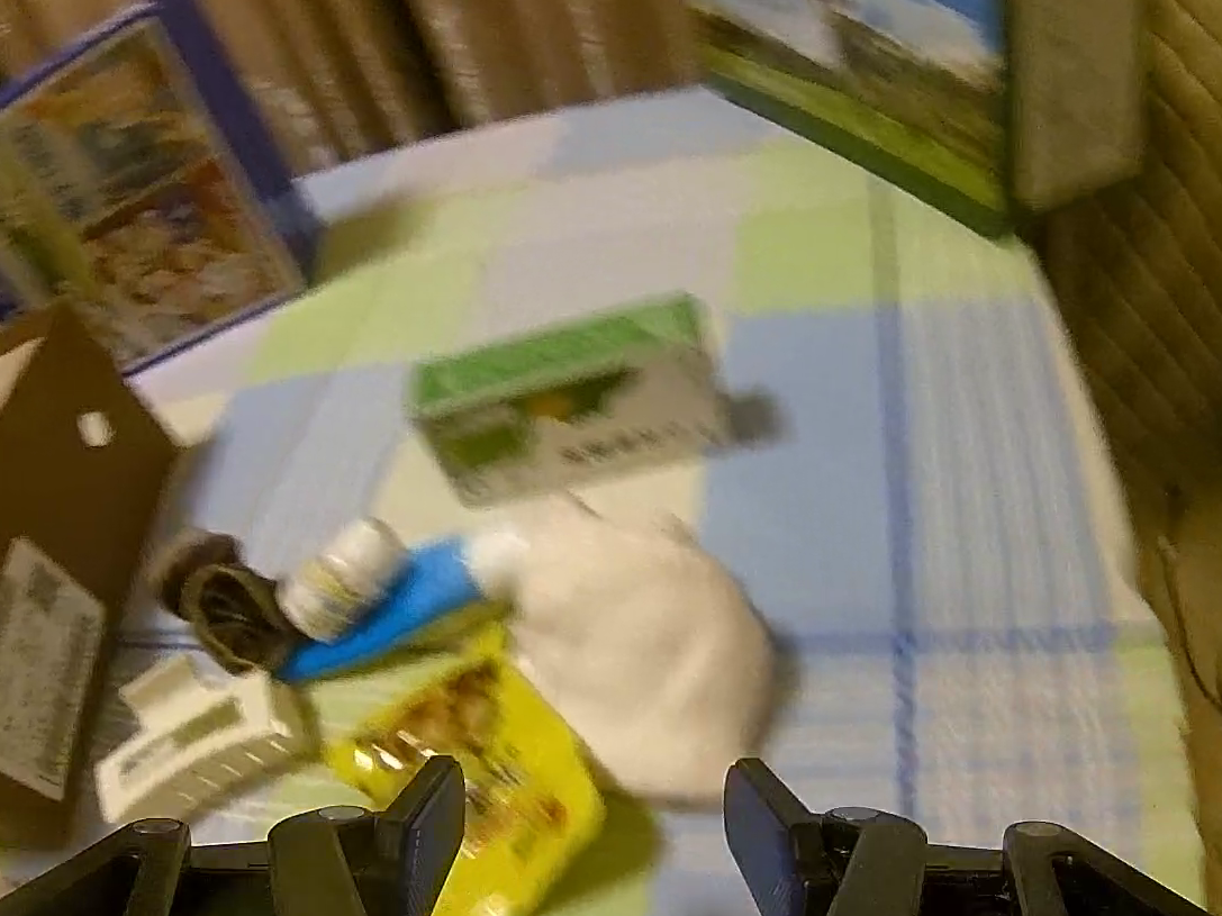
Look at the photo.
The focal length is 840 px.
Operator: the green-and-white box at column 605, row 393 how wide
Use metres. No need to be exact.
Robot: ~0.06 metres
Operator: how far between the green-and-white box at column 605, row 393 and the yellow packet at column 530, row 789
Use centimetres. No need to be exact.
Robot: ~14 centimetres
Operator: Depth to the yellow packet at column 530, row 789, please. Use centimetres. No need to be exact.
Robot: ~25 centimetres
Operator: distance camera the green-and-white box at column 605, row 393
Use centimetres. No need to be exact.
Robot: ~30 centimetres
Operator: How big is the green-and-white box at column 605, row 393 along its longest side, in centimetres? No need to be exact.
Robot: ~11 centimetres
